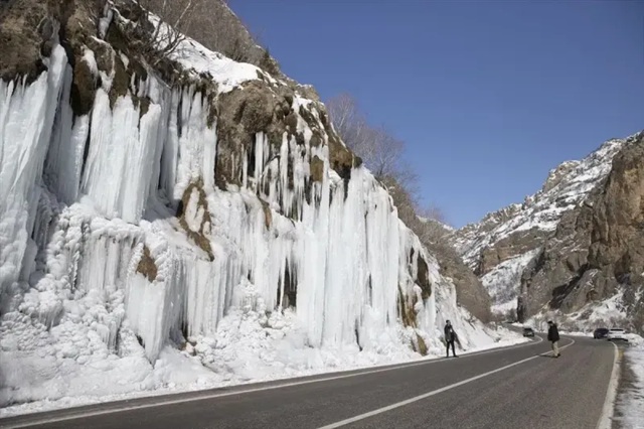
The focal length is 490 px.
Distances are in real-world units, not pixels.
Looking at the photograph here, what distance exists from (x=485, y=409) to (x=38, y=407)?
6719mm

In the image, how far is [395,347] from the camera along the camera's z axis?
19.9 metres

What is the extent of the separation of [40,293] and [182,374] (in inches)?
135

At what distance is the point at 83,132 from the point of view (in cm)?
1103

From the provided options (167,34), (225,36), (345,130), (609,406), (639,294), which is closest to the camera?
(609,406)

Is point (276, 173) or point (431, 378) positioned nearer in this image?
point (431, 378)

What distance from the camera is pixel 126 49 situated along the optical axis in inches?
520

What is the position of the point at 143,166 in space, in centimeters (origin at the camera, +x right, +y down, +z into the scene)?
(-449, -120, 1221)

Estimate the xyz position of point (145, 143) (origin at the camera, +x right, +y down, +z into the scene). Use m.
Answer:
(-4.45, -1.79, 12.24)

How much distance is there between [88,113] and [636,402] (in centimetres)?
1278

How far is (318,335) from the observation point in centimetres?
1619

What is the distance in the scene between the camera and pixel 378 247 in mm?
21844

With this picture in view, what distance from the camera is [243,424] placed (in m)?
5.79

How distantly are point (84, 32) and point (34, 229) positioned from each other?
17.3 feet

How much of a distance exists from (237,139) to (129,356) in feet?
29.8

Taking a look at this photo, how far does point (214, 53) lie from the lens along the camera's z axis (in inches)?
786

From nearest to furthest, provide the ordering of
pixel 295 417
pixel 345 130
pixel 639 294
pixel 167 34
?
1. pixel 295 417
2. pixel 167 34
3. pixel 345 130
4. pixel 639 294

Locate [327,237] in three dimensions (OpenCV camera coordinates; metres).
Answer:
(0.21, 0.85, 18.31)

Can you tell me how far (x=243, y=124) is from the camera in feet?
56.6

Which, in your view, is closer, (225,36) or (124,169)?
(124,169)

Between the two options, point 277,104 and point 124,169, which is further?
point 277,104

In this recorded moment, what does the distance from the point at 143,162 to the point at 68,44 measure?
3120 millimetres

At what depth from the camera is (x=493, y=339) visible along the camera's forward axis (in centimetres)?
3903
